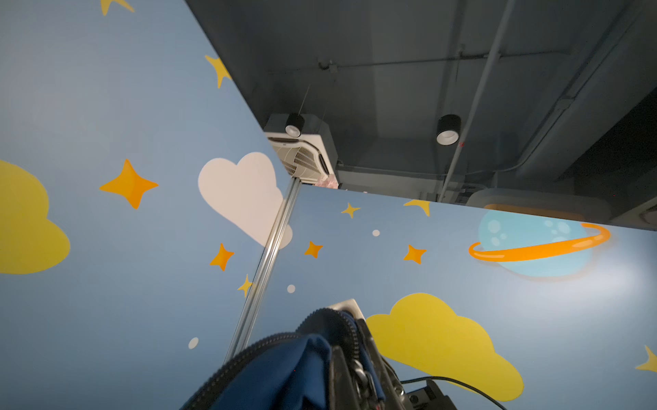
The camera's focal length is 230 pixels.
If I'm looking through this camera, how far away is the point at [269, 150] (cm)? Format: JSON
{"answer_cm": 67}
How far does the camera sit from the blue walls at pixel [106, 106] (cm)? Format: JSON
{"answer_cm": 32}
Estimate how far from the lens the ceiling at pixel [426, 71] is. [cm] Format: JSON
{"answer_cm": 216}
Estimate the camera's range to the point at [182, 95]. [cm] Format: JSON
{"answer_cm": 41}
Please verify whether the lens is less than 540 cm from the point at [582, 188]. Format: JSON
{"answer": true}
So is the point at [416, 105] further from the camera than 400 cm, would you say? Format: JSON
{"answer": false}
